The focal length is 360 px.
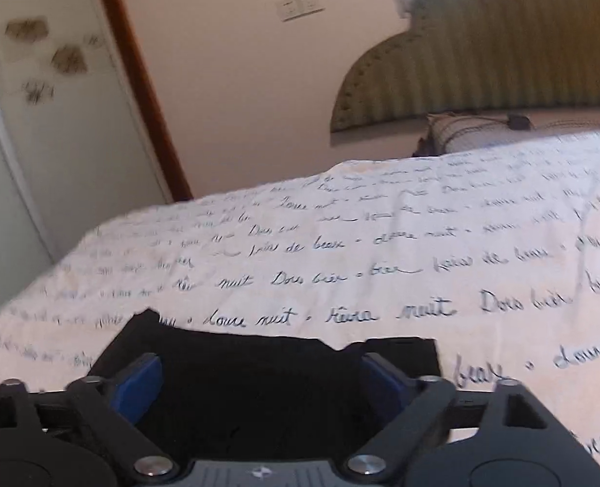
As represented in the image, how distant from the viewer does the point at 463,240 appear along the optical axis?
34.8cm

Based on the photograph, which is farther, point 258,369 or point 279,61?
point 279,61

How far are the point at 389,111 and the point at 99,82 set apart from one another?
3.864 ft

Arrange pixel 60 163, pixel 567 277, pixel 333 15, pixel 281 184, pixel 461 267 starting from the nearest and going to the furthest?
pixel 567 277
pixel 461 267
pixel 281 184
pixel 60 163
pixel 333 15

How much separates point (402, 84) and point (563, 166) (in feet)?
3.045

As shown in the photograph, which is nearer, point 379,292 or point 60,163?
point 379,292

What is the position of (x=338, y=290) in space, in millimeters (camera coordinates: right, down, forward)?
(36, 42, 330)

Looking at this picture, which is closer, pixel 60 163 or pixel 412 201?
pixel 412 201

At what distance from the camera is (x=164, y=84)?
1.475m

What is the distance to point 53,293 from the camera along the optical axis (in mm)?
495

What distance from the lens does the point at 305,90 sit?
4.515ft

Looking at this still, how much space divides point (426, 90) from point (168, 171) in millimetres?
1192

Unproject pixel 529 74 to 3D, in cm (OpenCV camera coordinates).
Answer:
(91.2, -67.8, 110.1)

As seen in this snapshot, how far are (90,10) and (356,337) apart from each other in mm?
1728

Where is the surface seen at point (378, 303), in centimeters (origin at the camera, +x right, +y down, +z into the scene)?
(6.6, 4.9, 29.5)

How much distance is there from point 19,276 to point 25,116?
53.3cm

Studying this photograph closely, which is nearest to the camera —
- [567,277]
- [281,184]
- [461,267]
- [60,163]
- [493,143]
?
[567,277]

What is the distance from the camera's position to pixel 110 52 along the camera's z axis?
1.304 m

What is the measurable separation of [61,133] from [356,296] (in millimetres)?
1225

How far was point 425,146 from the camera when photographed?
116.8 centimetres

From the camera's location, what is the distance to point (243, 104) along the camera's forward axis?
1459 millimetres

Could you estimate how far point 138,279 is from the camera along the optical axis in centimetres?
46.2

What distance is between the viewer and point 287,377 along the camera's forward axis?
0.677ft
